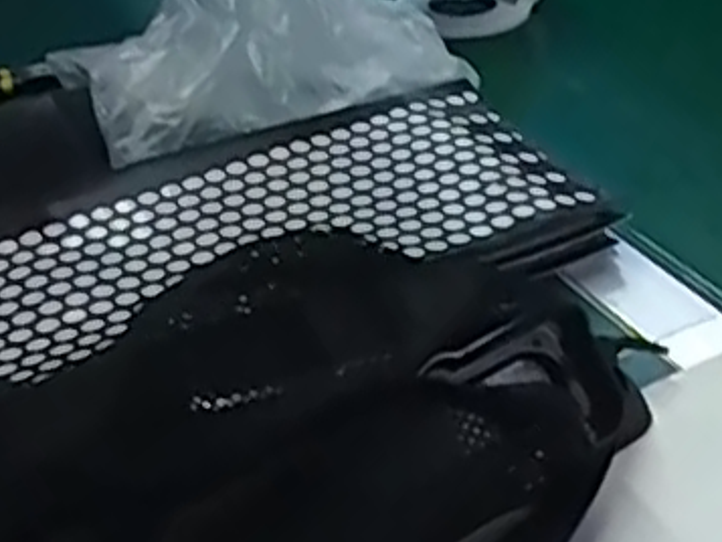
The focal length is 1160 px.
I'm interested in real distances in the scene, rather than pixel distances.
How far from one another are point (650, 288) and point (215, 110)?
229mm

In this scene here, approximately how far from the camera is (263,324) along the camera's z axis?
1.373 feet

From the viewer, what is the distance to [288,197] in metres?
0.542

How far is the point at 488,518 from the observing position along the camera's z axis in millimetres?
394

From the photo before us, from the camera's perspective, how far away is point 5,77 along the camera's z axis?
70.0cm

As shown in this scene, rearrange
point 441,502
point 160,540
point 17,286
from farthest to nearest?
point 17,286 → point 441,502 → point 160,540

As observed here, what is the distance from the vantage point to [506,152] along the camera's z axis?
1.836ft

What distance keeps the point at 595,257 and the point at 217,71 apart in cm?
20.5

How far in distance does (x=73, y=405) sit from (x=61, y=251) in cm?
11.2

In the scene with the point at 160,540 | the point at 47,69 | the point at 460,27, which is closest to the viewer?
the point at 160,540

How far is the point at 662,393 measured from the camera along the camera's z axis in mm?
462

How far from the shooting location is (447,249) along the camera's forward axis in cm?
49.9

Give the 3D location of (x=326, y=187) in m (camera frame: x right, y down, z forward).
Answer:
(-0.016, -0.040, 0.546)

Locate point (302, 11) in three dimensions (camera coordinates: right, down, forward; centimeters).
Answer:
(-3.1, -13.8, 61.1)

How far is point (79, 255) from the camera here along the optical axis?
1.666 feet

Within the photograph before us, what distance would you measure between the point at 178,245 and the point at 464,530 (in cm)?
19.6

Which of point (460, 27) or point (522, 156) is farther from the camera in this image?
point (460, 27)

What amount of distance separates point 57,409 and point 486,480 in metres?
0.154

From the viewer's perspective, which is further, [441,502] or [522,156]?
[522,156]

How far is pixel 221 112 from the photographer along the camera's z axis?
1.873ft

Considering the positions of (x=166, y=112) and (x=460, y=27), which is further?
(x=460, y=27)

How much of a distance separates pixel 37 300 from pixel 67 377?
0.282ft

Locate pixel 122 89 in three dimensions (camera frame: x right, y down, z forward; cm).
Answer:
(-11.7, -8.9, 56.4)
